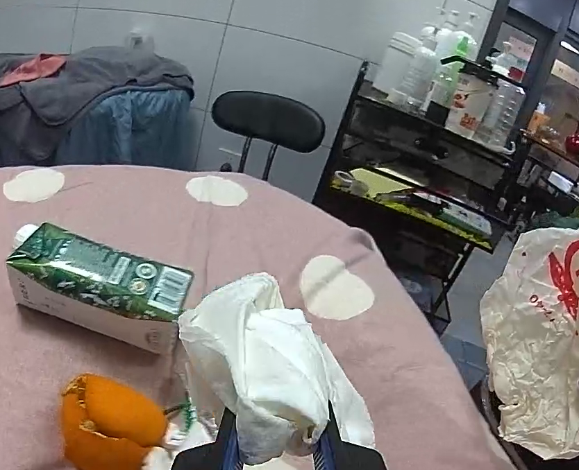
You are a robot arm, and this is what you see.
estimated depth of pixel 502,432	0.219 m
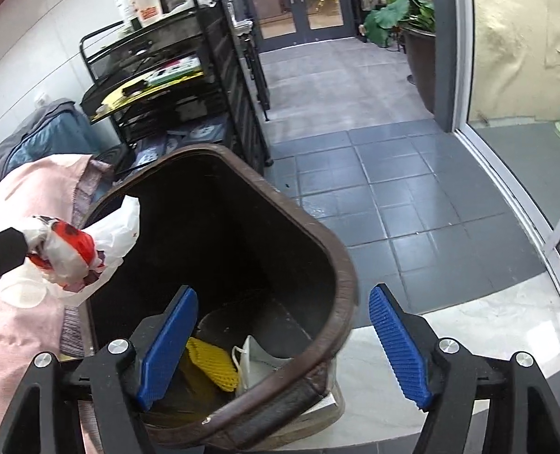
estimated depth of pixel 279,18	3.275 m
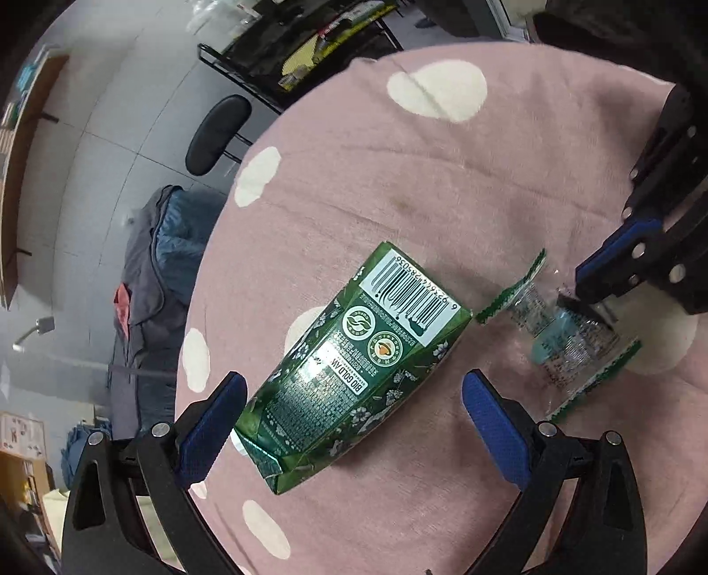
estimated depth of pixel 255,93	0.749 m
